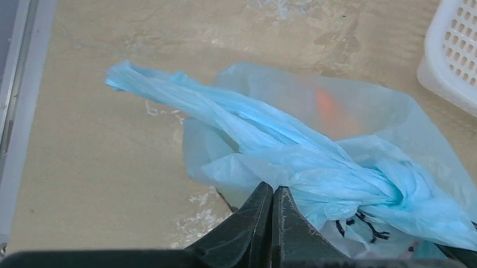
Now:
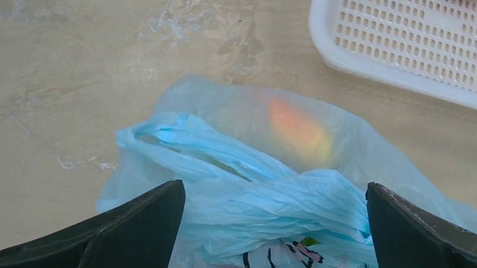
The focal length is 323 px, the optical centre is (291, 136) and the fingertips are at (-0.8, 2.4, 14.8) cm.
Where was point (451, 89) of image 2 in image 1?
out of view
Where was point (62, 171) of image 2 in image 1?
[146, 116]
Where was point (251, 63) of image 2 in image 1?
[344, 60]
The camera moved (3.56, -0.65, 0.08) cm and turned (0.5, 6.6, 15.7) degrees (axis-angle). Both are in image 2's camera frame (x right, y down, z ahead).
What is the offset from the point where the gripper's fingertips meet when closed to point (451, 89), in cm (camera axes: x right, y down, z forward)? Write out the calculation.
Match in image 1: out of view, so can't triangulate
Estimated depth ≈ 26.1 cm
Right of the camera ≈ 13.1 cm
Down from the camera ≈ -3.9 cm
From the fingertips = (right, down, depth) − fingertips = (13.1, -3.9, 26.1) − (-0.8, 2.4, 14.8) = (13.9, -6.3, 11.3) cm
Would the fingertips close on that exact spot? no
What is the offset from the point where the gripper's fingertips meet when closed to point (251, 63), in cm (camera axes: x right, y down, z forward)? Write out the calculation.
Match in image 1: (344, 60)
Lens distortion: small
Without the rotation = (344, 60) rotated by (-0.5, -6.6, -15.7) degrees = (285, 57)
Shift in x = 285 − 251 = 34 px
Pixels from centre = 285 − 291 = -6 px
Depth = (focal length × move right − pixels from centre × move ahead) ÷ shift = (323 × 3.56 − (-6) × 0.08) ÷ 34 = (1149.88 − (-0.48)) ÷ 34 = 1150.36 ÷ 34 = 33.8 cm
Right of the camera = (x − centre x) × depth ÷ focal length = (251 − 291) × 33.8 ÷ 323 = -4.2 cm
Down from the camera = (y − centre y) × depth ÷ focal length = (63 − 136) × 33.8 ÷ 323 = -7.6 cm
From the fingertips = (right, down, depth) − fingertips = (-4.2, -7.6, 33.8) − (-0.8, 2.4, 14.8) = (-3.4, -10.0, 19.0) cm
Would the fingertips close on that exact spot? no
